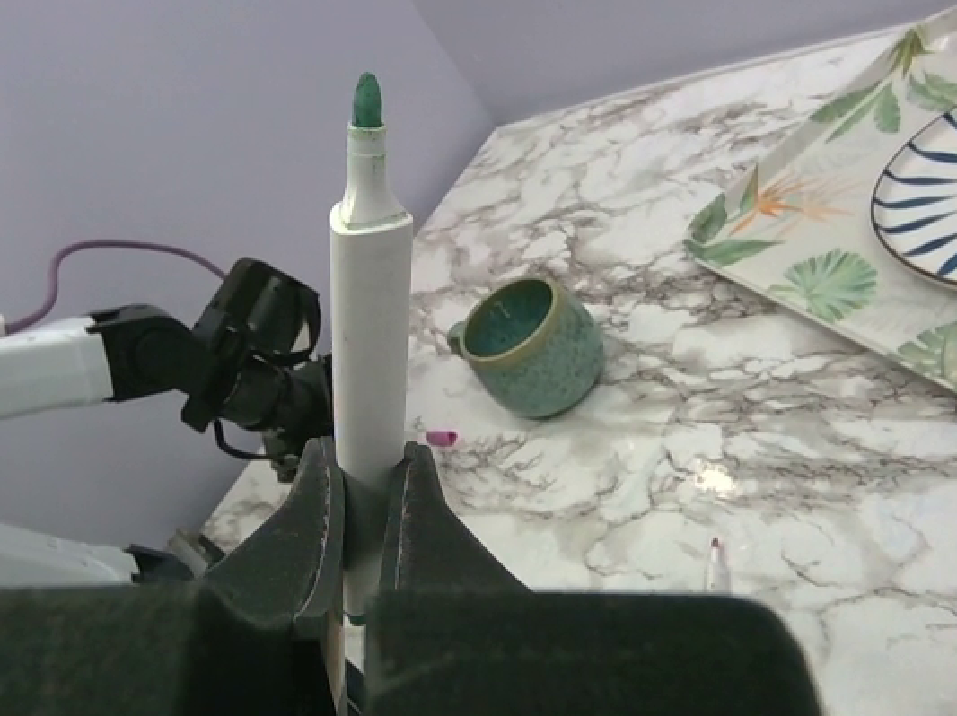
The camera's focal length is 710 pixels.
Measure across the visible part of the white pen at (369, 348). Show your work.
Physical size ≈ 1.2 cm
Endpoints: (333, 348), (406, 348)
Size in pixels = 406 - 333 = 73 px
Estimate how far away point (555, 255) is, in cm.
73.3
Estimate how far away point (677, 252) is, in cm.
61.9
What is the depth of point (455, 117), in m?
1.032
